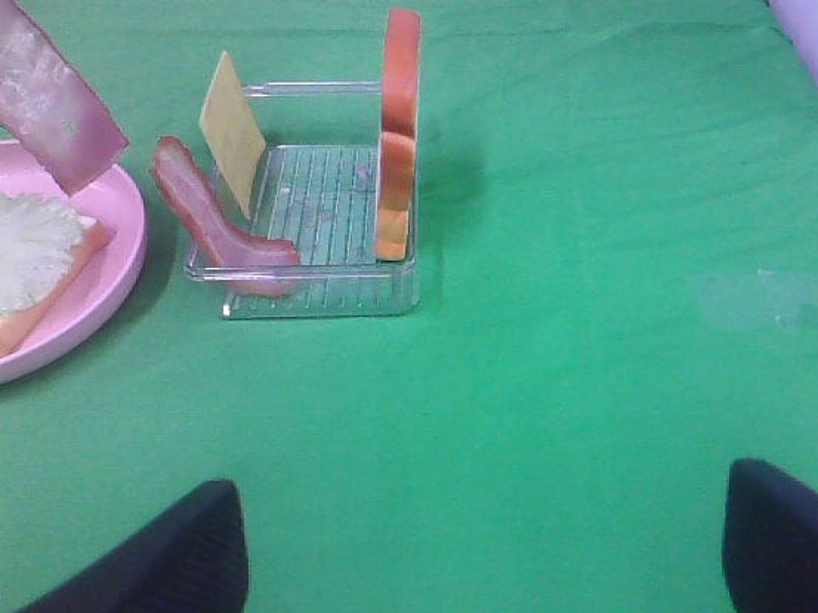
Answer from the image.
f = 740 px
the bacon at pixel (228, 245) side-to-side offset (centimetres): left by 14.2
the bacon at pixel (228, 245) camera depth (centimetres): 45.0
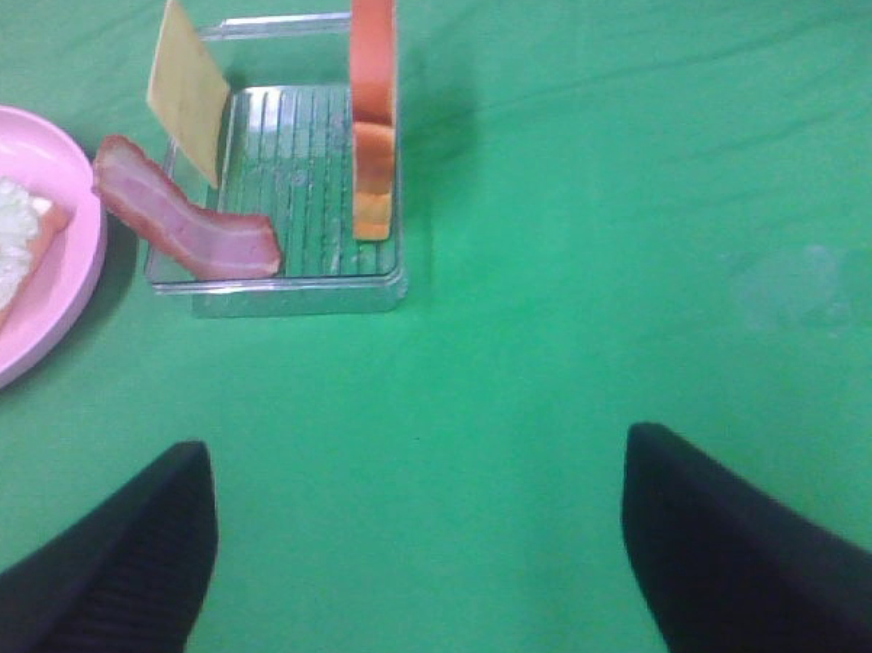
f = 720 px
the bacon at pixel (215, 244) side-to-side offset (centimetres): left by 10.2
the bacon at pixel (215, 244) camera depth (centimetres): 40.5
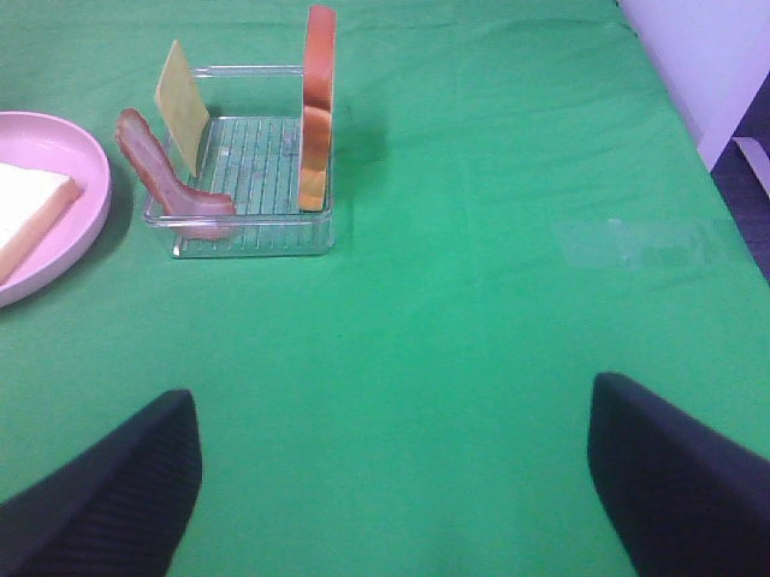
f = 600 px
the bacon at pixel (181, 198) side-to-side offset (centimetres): left by 14.6
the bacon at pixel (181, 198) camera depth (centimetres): 45.2
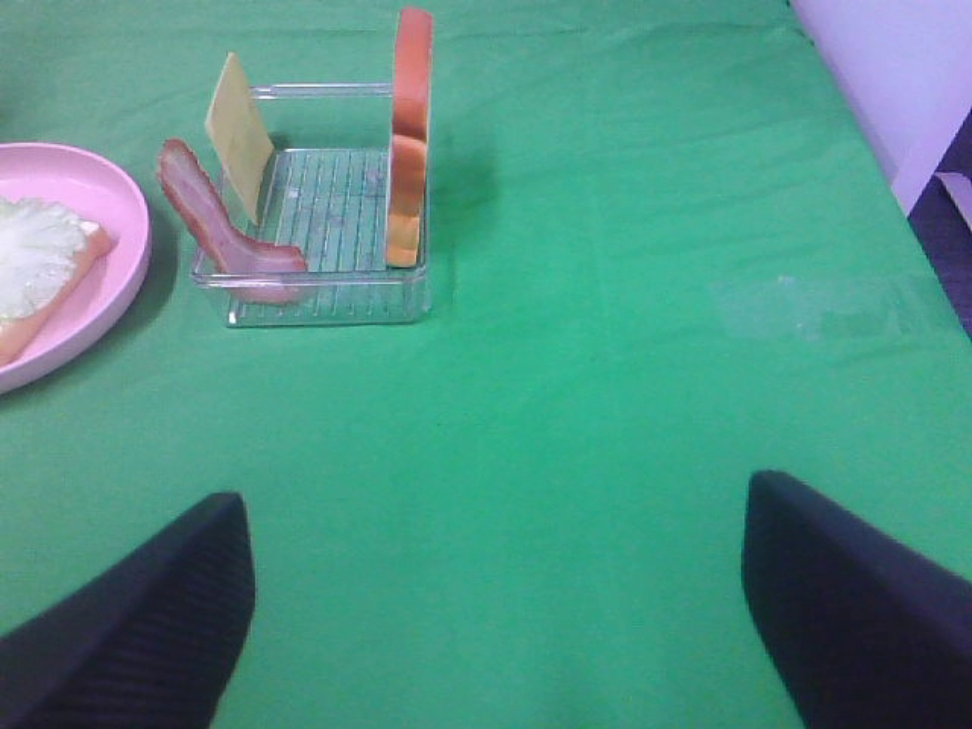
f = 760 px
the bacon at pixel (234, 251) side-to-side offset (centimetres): left by 14.1
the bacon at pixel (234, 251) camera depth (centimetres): 44.9
